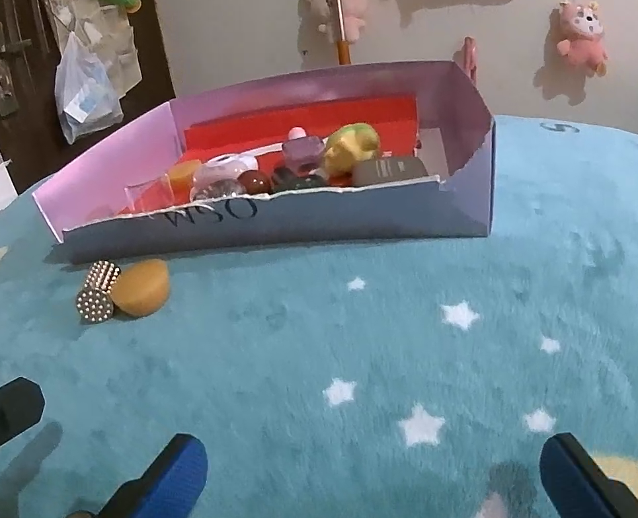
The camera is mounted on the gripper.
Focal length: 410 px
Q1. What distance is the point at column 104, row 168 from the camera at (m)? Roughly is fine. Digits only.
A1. 0.33

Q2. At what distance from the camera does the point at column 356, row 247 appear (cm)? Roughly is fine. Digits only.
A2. 22

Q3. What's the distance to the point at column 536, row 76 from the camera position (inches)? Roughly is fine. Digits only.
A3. 43

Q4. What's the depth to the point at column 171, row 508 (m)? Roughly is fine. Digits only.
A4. 0.08

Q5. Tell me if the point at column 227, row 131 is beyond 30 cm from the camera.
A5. yes

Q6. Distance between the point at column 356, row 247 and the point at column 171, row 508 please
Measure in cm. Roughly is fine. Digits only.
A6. 17

